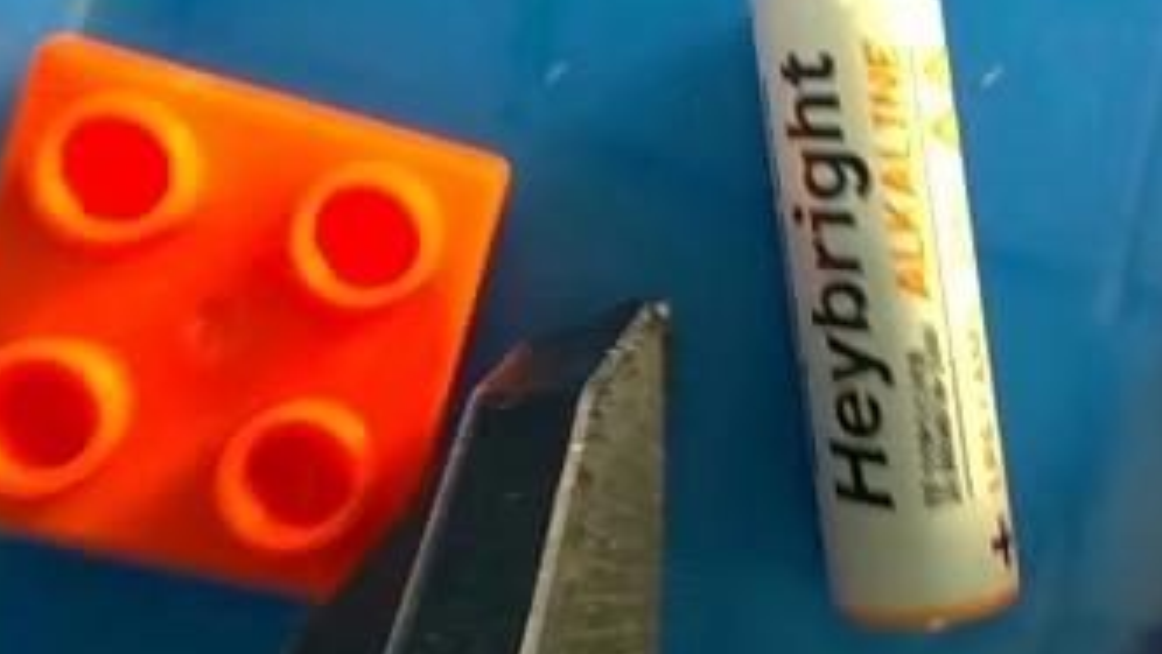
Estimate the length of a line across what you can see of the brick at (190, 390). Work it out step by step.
Physical span: about 3.1 cm
Opposite edges: (142, 562), (276, 91)
Span in pixels = sqrt((276 - 142)^2 + (562 - 91)^2) = 490 px
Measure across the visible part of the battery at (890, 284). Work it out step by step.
Physical span: about 1.4 cm
Opposite edges: (792, 298), (979, 273)
Span in pixels = sqrt((979 - 792)^2 + (298 - 273)^2) = 189 px
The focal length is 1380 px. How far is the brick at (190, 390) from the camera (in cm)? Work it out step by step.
Distance from the camera = focal length * physical span / span in pixels = 1380 * 3.1 / 490 = 8.7 cm
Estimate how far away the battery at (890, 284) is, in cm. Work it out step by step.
Distance from the camera = focal length * physical span / span in pixels = 1380 * 1.4 / 189 = 10.2 cm
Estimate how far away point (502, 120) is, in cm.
10.9
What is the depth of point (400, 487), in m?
0.09
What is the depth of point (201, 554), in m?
0.09
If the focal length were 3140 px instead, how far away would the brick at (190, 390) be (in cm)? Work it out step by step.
Distance from the camera = focal length * physical span / span in pixels = 3140 * 3.1 / 490 = 19.9 cm
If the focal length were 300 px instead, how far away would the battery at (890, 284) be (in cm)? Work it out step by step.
Distance from the camera = focal length * physical span / span in pixels = 300 * 1.4 / 189 = 2.2 cm
